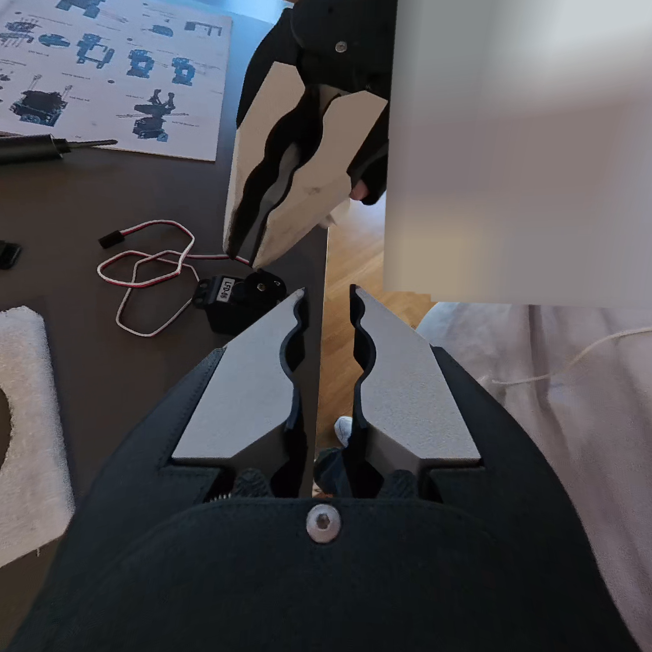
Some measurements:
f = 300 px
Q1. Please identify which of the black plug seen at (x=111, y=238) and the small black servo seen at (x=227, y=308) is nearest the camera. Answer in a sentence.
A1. In this photo, of the black plug seen at (x=111, y=238) and the small black servo seen at (x=227, y=308), the one closer to the camera is the small black servo.

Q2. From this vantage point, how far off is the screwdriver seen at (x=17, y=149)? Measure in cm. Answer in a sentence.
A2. In camera coordinates, the screwdriver seen at (x=17, y=149) has a depth of 21.2 centimeters.

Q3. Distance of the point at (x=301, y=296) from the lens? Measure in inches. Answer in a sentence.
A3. The depth of the point at (x=301, y=296) is 4.8 inches.

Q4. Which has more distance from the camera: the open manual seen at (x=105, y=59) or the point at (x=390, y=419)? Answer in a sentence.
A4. Comparing the point at (x=390, y=419) with the open manual seen at (x=105, y=59), the object at greater depth is the open manual seen at (x=105, y=59).

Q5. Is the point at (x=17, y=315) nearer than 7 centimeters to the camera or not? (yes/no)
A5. no

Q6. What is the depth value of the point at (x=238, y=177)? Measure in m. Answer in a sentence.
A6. The distance between the lens and the point at (x=238, y=177) is 0.145 meters.

